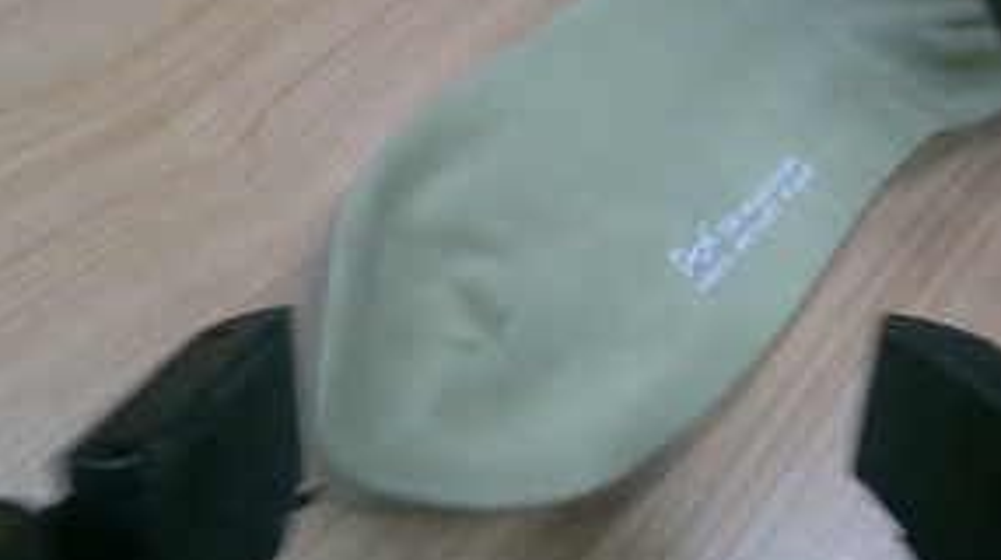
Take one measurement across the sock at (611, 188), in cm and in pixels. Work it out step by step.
Actual span ≈ 8.4 cm
Edges: (496, 56), (756, 354)
Span in pixels = √((756 − 496)² + (354 − 56)²) = 395 px
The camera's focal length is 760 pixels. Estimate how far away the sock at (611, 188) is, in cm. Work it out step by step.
Distance from the camera = focal length × actual span / span in pixels = 760 × 8.4 / 395 = 16.2 cm
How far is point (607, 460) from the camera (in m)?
0.137
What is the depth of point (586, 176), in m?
0.155
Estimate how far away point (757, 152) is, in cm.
16.8
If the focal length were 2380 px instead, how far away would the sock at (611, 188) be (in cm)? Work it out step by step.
Distance from the camera = focal length × actual span / span in pixels = 2380 × 8.4 / 395 = 50.6 cm
